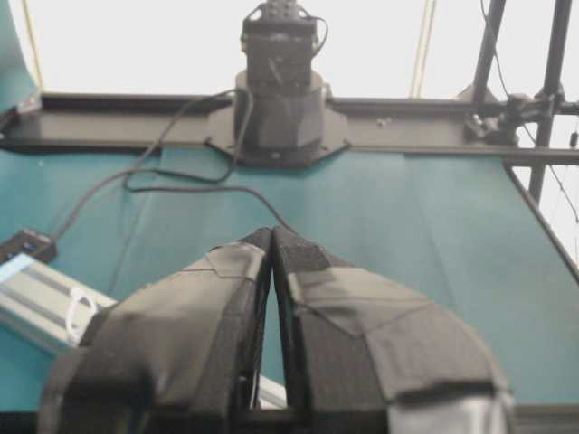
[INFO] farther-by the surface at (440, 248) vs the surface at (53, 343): 5.7in.
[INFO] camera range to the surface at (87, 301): 20.0in.
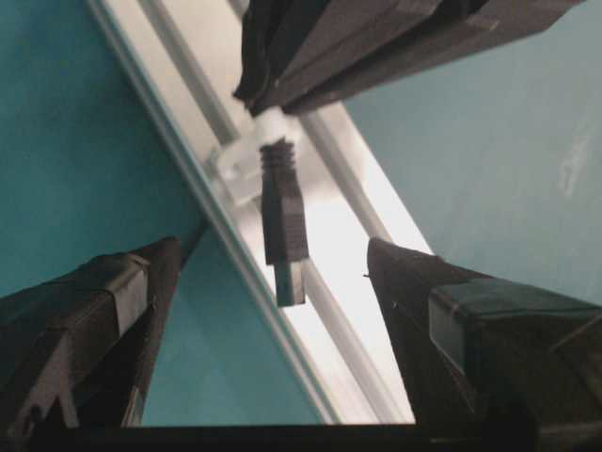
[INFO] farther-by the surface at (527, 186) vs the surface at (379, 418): 2.5in.
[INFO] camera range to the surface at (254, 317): 8.7in.
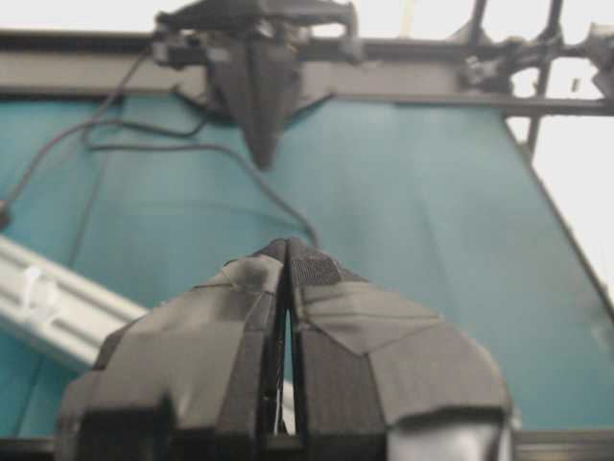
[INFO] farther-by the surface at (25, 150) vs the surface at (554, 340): 6.4in.
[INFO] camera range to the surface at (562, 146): 28.7in.
